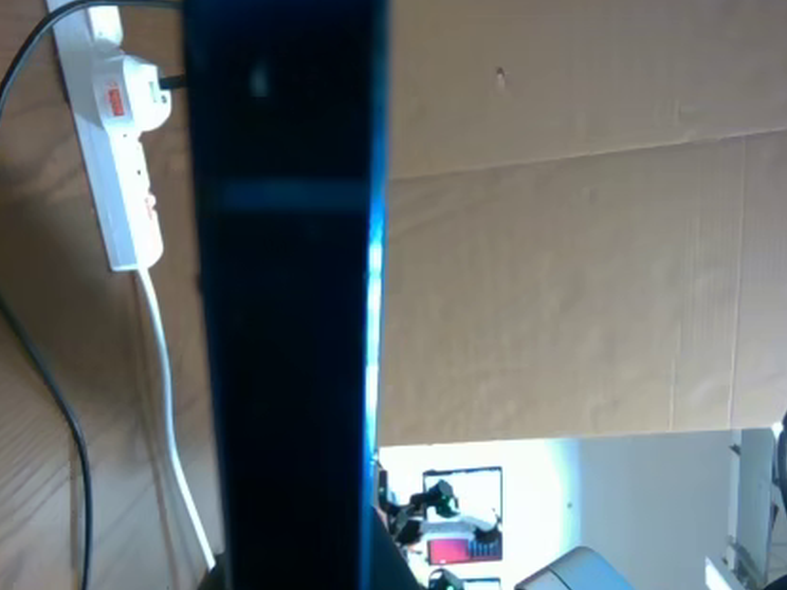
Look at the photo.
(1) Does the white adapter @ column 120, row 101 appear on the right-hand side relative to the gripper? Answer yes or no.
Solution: no
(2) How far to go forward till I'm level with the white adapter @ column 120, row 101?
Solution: 37.1 cm
